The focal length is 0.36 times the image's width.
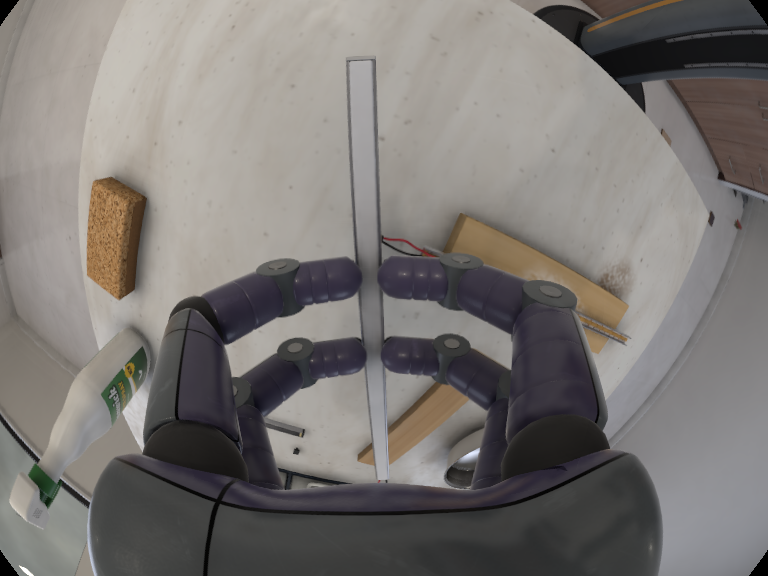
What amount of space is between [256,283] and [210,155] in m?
0.159

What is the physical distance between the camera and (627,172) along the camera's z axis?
0.621 feet

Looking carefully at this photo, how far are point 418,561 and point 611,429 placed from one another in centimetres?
327.3

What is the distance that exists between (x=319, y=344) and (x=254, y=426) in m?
0.055

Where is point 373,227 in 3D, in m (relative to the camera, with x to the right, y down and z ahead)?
(-0.004, -0.026, 0.118)

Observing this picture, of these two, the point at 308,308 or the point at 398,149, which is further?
the point at 308,308

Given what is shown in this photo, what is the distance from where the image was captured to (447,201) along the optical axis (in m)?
0.204

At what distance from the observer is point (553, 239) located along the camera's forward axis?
21.9 cm

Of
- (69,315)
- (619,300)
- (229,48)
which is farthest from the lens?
(69,315)

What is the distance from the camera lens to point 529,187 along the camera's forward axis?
199mm

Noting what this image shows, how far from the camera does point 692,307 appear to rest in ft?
4.320

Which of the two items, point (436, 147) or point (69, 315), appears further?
point (69, 315)

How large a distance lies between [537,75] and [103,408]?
1.653ft

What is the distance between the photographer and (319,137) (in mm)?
179

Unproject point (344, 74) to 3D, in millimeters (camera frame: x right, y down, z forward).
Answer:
(-28, -153, 159)

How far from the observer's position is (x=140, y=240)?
200 mm

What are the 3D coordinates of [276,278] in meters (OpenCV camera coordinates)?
(-0.042, -0.004, 0.103)

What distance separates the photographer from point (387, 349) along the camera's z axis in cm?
13.7

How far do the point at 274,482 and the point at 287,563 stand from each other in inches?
2.82

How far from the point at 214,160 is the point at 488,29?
0.241 metres

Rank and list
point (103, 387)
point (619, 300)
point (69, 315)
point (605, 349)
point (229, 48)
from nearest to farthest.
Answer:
1. point (229, 48)
2. point (103, 387)
3. point (619, 300)
4. point (605, 349)
5. point (69, 315)

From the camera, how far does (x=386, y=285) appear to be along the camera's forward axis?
0.380 ft

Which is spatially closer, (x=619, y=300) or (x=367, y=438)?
(x=619, y=300)
